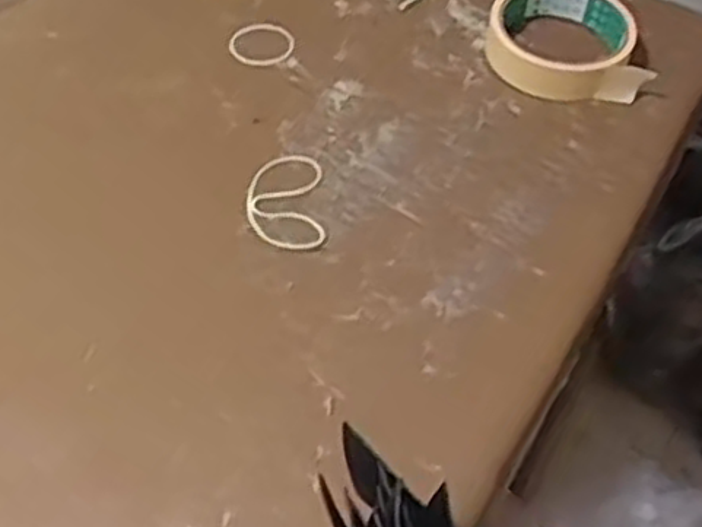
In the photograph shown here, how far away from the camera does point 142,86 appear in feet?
2.00

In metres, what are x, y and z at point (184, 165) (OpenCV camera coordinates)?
(-0.098, -0.058, 0.570)

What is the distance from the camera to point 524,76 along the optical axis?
0.60 metres

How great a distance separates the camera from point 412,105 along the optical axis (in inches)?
23.36

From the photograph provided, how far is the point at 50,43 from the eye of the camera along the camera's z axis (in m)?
0.63

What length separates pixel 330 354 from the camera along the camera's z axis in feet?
1.59

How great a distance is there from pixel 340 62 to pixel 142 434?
283 millimetres

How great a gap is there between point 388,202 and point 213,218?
0.324 ft

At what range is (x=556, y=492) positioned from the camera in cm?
125.3

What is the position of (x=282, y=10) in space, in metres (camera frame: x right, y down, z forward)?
(-0.046, -0.169, 0.646)

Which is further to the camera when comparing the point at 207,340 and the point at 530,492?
the point at 530,492

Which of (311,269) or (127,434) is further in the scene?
(311,269)

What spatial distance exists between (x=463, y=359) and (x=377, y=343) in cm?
4.4

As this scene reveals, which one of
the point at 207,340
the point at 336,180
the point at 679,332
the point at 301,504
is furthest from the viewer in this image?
the point at 679,332

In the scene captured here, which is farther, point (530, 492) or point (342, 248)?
point (530, 492)

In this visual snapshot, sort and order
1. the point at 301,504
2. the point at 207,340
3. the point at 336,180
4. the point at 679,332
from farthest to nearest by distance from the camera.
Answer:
the point at 679,332 > the point at 336,180 > the point at 207,340 > the point at 301,504

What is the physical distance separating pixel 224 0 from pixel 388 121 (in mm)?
165

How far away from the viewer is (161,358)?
48.2 cm

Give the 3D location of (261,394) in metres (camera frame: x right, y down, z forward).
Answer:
(-0.043, 0.063, 0.466)

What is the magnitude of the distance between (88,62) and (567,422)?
84.3cm

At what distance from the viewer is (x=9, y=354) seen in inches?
18.96

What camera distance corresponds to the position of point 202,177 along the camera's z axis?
559 millimetres

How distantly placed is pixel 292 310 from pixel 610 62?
0.26 meters
